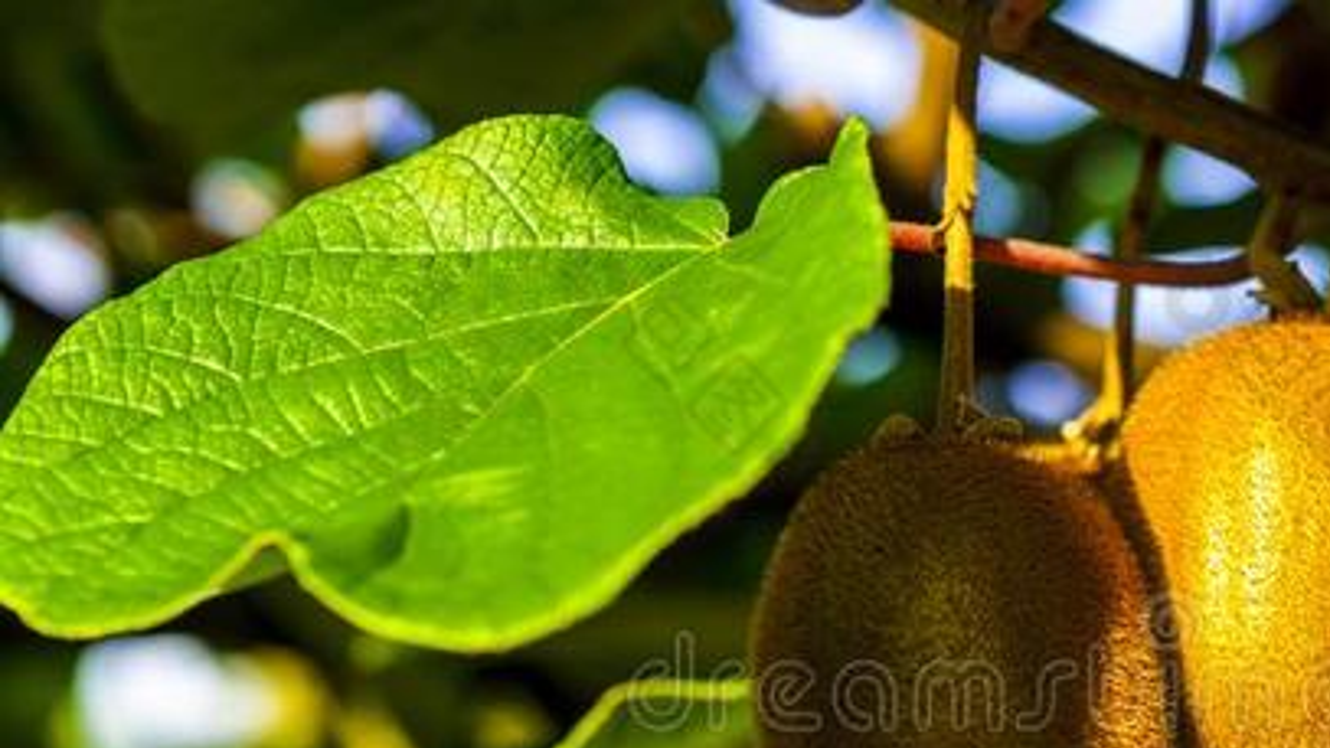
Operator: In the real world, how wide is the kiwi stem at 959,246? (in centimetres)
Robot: about 0.4cm
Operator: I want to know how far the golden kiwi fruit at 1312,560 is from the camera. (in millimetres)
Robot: about 456mm
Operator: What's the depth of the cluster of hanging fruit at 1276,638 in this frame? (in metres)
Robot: about 0.456m
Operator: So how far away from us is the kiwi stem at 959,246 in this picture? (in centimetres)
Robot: about 45.9cm
